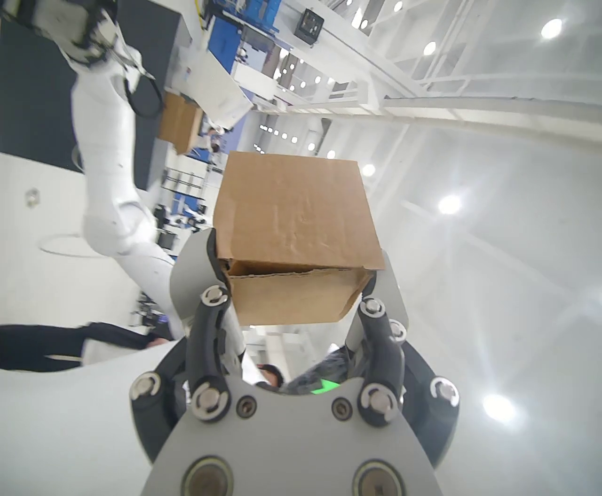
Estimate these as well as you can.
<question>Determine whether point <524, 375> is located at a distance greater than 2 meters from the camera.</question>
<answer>Yes</answer>
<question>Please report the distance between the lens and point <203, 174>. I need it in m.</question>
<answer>6.92</answer>
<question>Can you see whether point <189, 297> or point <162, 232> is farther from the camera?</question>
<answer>point <162, 232></answer>
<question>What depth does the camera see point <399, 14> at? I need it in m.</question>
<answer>5.91</answer>
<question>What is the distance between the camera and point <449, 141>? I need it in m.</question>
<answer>6.03</answer>
